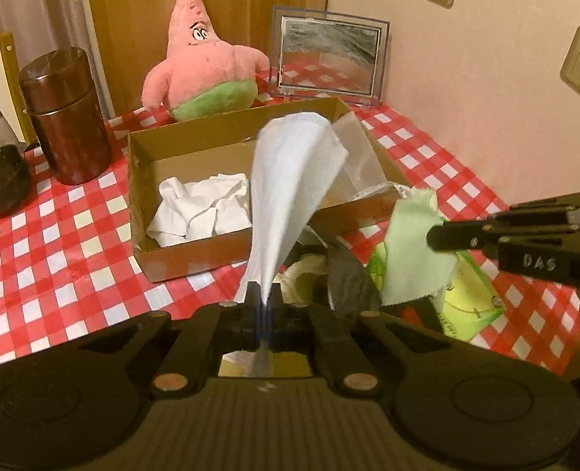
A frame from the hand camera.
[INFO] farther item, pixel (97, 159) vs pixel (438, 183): pixel (438, 183)
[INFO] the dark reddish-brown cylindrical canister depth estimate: 0.34 m
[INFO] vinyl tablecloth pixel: (36, 248)
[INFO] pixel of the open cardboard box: (188, 144)
